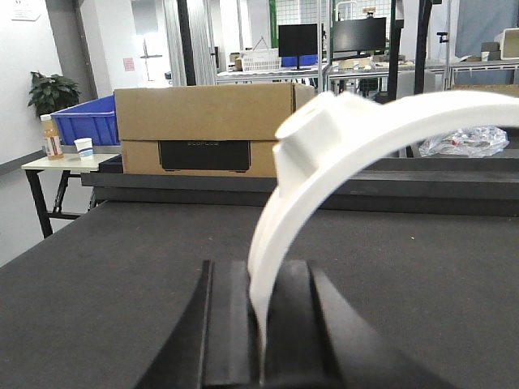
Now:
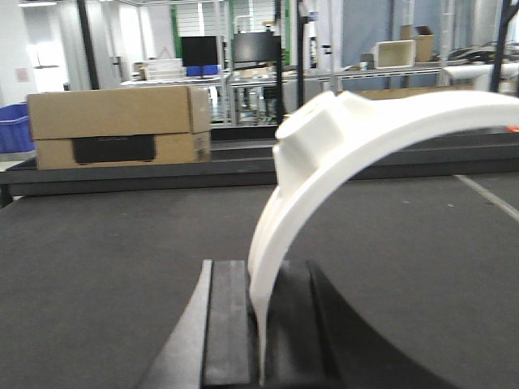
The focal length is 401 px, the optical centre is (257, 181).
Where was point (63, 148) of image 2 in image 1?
[149, 151]
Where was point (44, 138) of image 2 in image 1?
[129, 139]
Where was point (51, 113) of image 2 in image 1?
[139, 112]
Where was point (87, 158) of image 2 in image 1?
[174, 164]
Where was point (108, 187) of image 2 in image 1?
[194, 198]
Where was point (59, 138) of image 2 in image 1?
[145, 139]
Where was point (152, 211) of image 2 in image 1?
[241, 236]
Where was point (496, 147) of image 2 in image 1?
out of view
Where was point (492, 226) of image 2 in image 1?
out of view
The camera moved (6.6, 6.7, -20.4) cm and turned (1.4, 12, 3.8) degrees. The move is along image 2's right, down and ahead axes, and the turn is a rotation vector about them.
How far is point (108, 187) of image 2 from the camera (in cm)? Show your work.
Match in image 1: (194, 198)
Lens distortion: small
With the camera's turn undone = (194, 198) rotated by (-1.4, -12, -3.8) degrees = (105, 216)
Shift in y = 216 − 187 = 29 px
Pixels from centre = 216 − 181 = 35 px
Depth = (focal length × move down − pixels from centre × move ahead) ÷ shift = (401 × 6.7 − 35 × (-20.4)) ÷ 29 = (2686.7 − (-714)) ÷ 29 = 3400.7 ÷ 29 = 117.3 cm
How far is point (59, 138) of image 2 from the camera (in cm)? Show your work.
Match in image 1: (145, 139)
Lens distortion: small
With the camera's turn undone = (145, 139) rotated by (-1.4, -12, -3.8) degrees = (45, 157)
Shift in y = 157 − 138 = 19 px
Pixels from centre = 157 − 181 = -24 px
Depth = (focal length × move down − pixels from centre × move ahead) ÷ shift = (401 × 6.7 − (-24) × (-20.4)) ÷ 19 = (2686.7 − 489.6) ÷ 19 = 2197.1 ÷ 19 = 115.6 cm
